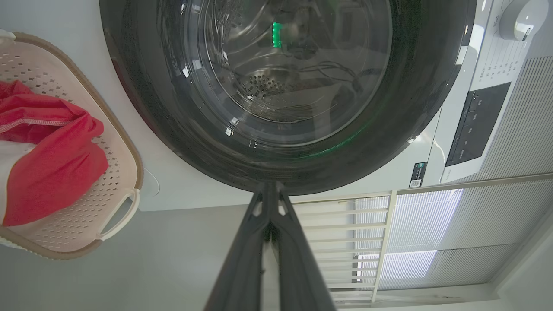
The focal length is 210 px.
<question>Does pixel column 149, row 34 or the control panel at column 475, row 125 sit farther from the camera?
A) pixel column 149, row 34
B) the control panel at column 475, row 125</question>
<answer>B) the control panel at column 475, row 125</answer>
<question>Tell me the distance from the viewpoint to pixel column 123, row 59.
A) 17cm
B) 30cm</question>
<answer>B) 30cm</answer>
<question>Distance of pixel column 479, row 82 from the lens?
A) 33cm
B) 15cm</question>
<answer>A) 33cm</answer>
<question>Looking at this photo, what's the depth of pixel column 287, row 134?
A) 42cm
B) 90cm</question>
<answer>A) 42cm</answer>
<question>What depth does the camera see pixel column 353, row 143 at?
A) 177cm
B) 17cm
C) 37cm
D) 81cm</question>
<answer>C) 37cm</answer>
